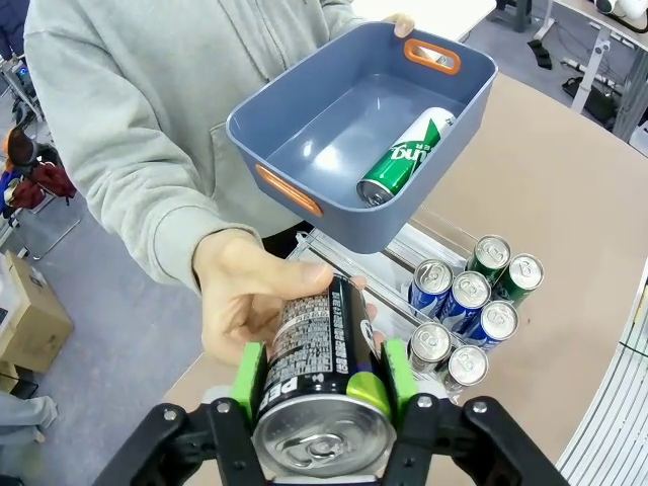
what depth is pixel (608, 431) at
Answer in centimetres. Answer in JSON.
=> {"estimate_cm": 52.1}
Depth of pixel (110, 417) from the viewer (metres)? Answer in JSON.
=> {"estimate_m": 1.419}
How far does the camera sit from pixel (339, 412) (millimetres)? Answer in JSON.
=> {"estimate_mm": 103}
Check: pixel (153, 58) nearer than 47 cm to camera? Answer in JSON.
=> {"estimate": true}
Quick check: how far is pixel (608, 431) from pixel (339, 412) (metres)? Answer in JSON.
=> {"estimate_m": 0.795}
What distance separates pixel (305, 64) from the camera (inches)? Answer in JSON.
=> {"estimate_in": 15.0}
